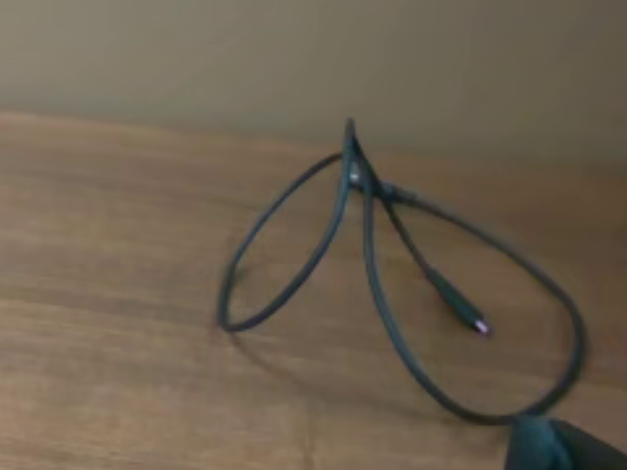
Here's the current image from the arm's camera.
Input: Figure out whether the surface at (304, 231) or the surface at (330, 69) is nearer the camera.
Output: The surface at (304, 231)
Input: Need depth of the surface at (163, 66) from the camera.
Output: Approx. 0.617 m
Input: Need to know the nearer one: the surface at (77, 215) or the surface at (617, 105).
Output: The surface at (77, 215)
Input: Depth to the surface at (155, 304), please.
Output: Approx. 0.430 m
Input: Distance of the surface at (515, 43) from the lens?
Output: Approx. 0.643 m
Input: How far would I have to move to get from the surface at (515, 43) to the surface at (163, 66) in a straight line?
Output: Approx. 0.253 m
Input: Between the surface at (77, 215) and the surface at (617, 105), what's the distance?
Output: Approx. 0.410 m
